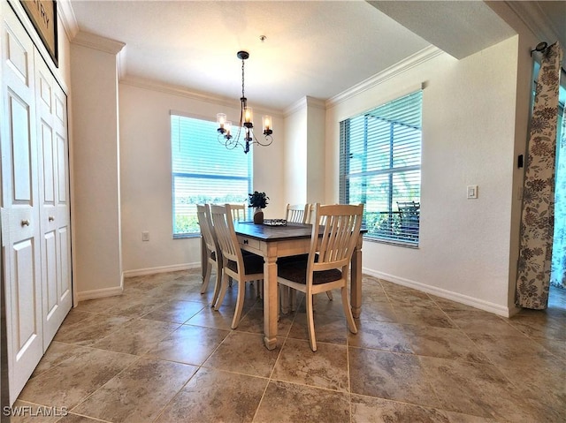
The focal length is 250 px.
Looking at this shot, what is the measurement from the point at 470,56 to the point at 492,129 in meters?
0.74

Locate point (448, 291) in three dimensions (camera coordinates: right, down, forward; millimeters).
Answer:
(1670, 810, 2467)

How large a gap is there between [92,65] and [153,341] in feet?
8.63

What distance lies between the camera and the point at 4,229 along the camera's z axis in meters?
1.13

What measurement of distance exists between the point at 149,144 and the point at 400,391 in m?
3.66

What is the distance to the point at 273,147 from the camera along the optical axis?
429 cm

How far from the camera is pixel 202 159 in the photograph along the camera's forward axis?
12.2 feet

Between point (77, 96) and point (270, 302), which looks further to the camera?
point (77, 96)

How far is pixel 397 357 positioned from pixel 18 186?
2.36 metres

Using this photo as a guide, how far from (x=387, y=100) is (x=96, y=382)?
369 centimetres

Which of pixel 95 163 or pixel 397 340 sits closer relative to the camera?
pixel 397 340

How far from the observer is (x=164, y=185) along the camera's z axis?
343 cm

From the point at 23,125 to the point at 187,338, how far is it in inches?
64.1

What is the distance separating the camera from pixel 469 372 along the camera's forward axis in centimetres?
140

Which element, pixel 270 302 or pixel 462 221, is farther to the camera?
pixel 462 221

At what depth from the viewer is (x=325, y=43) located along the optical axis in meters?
2.45

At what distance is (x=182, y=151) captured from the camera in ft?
11.7

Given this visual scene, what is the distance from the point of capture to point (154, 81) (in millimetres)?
3260

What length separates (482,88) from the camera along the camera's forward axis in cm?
221

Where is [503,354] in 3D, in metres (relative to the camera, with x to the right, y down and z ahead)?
(1.40, 0.91, 1.56)

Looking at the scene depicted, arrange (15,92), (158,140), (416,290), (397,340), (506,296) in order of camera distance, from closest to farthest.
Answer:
(15,92), (397,340), (506,296), (416,290), (158,140)

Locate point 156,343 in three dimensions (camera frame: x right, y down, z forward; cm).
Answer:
(-88, 92, 170)

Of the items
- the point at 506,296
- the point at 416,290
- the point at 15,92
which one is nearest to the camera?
the point at 15,92
